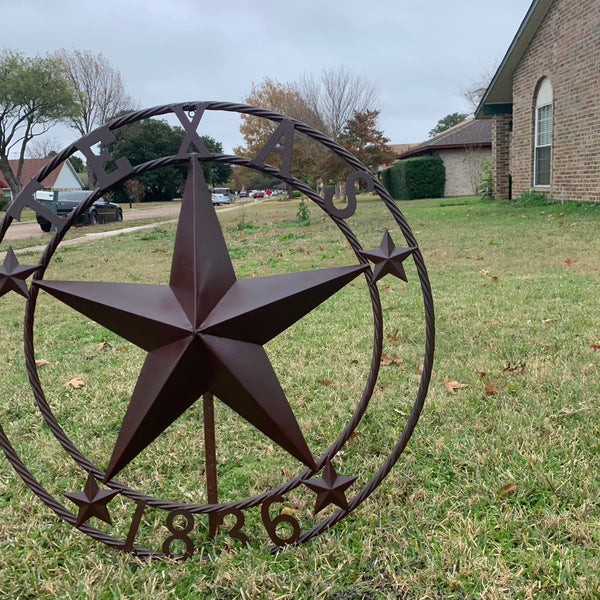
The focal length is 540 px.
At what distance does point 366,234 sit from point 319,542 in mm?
9522

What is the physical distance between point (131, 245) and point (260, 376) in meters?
10.9

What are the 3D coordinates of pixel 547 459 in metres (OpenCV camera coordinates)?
(1.10, 0.71, 2.38)

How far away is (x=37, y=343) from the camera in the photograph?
4.65m

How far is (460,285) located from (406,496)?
3.95 m

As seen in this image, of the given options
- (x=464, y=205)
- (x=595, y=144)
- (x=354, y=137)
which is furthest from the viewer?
(x=354, y=137)

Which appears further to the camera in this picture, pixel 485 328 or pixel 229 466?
pixel 485 328

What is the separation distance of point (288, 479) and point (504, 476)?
0.94 meters

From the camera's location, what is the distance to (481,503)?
215 cm

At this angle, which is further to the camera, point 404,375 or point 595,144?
point 595,144

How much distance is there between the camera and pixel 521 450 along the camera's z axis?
2.45 m

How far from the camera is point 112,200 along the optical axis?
159 feet

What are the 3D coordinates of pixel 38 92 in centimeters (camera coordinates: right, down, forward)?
(-1811, -1437, 3722)

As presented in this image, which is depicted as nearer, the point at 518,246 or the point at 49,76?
the point at 518,246

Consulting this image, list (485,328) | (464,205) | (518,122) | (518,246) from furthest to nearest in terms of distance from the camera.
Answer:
1. (464,205)
2. (518,122)
3. (518,246)
4. (485,328)

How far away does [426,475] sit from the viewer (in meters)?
2.36

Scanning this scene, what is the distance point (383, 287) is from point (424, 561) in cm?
441

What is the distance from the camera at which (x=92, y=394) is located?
11.3 feet

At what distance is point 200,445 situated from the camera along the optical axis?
2766 millimetres

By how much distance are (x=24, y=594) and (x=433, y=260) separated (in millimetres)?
6662

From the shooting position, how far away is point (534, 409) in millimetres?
2842

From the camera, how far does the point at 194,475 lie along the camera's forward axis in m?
2.49

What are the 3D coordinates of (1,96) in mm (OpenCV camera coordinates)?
(-20258, -13811, 36469)
